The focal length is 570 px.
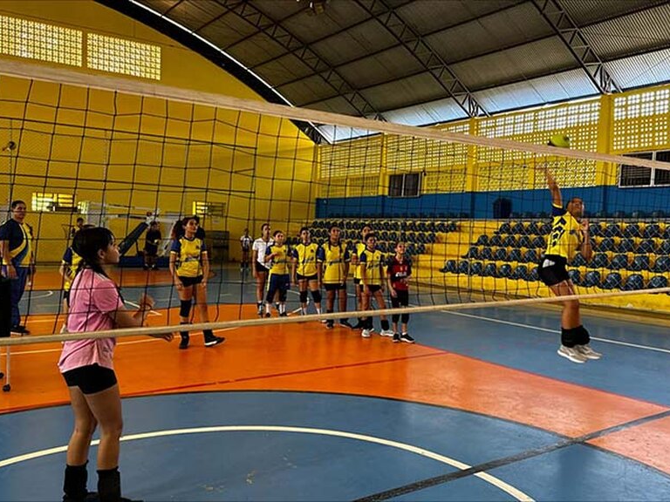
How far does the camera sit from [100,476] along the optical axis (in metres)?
3.21

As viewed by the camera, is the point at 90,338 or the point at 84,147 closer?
the point at 90,338

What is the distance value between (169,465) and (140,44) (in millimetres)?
20159

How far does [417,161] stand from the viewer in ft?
61.3

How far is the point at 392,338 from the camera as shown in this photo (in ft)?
28.9

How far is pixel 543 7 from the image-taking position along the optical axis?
1514 centimetres

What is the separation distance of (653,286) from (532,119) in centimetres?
774

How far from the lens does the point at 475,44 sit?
58.4 ft

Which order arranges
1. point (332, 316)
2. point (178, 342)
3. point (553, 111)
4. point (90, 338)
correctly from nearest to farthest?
1. point (90, 338)
2. point (332, 316)
3. point (178, 342)
4. point (553, 111)

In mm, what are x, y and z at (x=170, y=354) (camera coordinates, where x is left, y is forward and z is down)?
(2100, 7469, 1327)

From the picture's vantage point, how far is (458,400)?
5.56 meters

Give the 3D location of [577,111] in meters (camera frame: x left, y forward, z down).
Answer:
(-7.09, 16.18, -4.06)

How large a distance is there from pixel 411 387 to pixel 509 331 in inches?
162

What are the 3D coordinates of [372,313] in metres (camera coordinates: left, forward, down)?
(-0.29, 4.31, 0.47)

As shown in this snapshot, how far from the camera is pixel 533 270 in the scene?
13.0 m

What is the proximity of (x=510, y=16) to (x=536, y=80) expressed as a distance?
2488mm

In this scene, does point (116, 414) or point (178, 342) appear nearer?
point (116, 414)

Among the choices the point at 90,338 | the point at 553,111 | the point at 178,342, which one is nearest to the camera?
the point at 90,338

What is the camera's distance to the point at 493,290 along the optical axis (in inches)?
534

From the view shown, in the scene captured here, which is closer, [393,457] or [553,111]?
[393,457]

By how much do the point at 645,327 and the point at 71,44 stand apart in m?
19.3

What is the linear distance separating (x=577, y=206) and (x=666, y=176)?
10.7 metres

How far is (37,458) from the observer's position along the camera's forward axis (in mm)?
4054
